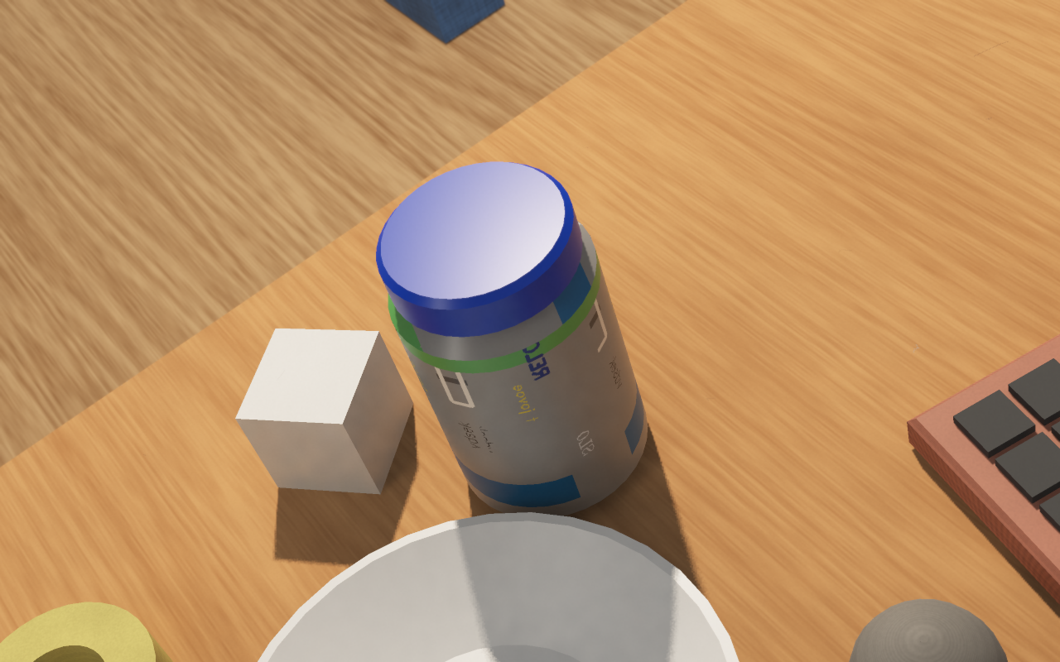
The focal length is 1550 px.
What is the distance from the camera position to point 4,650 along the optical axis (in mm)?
471

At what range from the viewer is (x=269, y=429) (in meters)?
0.485

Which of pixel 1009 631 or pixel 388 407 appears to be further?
pixel 388 407

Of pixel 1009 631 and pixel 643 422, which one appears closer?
pixel 1009 631

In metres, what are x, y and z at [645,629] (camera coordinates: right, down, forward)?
(0.032, 0.082, 0.427)

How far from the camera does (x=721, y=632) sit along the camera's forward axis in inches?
16.09

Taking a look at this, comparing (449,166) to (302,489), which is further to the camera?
(449,166)

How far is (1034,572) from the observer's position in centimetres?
41.9

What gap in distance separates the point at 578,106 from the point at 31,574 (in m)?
0.265

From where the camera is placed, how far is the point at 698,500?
0.468 metres

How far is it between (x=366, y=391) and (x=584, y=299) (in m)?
0.098

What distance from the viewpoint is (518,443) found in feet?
1.451

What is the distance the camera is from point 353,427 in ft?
1.574

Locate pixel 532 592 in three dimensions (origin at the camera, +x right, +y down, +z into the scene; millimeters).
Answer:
(1, 75, 447)

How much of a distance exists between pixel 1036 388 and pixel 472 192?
0.559 ft

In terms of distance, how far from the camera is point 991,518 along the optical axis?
16.89 inches

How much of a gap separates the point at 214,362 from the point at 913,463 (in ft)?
0.819
